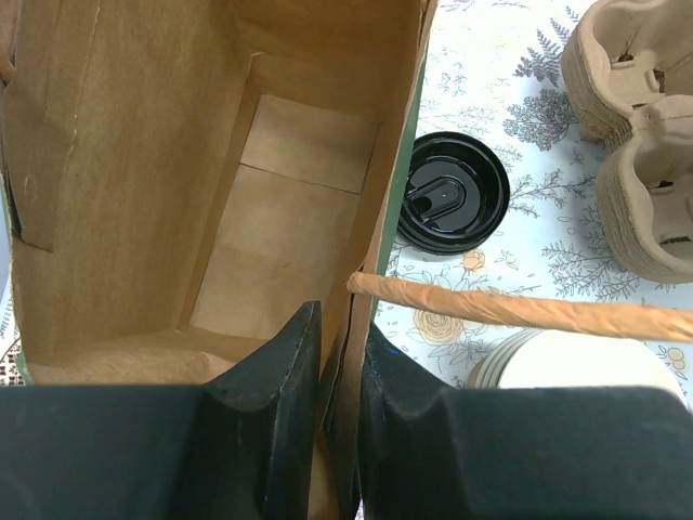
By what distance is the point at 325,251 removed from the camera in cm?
31.4

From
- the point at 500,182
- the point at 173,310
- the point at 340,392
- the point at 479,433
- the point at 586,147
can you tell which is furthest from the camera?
the point at 586,147

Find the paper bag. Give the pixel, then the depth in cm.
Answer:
(272, 207), 31.8 cm

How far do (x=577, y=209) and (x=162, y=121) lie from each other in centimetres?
31.9

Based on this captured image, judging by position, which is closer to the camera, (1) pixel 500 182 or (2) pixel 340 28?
(2) pixel 340 28

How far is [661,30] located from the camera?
12.73 inches

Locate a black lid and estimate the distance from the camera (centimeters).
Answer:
(449, 194), 33.1 centimeters

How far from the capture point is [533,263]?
343mm

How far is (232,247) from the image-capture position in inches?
12.23

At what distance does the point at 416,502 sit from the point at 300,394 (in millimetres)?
37

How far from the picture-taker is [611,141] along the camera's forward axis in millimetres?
305

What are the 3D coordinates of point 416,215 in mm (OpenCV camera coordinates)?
(59, -37, 321)

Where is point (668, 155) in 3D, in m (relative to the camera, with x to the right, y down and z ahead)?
(0.228, -0.075, 0.290)

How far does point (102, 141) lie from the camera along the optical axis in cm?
16.6

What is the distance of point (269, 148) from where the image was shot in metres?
0.322

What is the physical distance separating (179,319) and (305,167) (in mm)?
142

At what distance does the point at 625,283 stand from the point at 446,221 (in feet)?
0.499

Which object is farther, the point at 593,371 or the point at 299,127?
the point at 299,127

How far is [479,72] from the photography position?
0.383 metres
